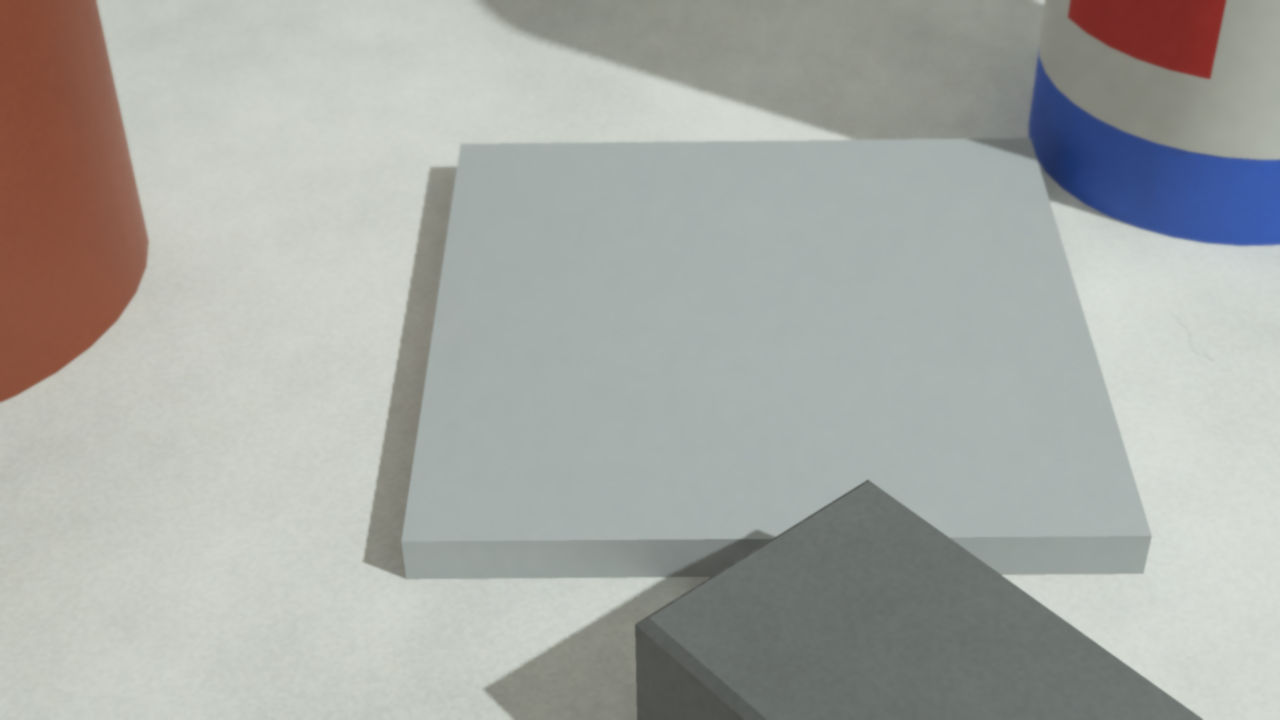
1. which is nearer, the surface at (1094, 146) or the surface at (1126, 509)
I'd say the surface at (1126, 509).
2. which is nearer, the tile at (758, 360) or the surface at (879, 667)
I'd say the surface at (879, 667).
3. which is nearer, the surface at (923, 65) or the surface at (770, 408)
I'd say the surface at (770, 408).
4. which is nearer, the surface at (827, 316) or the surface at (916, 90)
I'd say the surface at (827, 316).
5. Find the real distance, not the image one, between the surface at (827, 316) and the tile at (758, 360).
It's about 0.013 metres.
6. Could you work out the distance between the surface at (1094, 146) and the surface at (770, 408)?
~0.075 metres
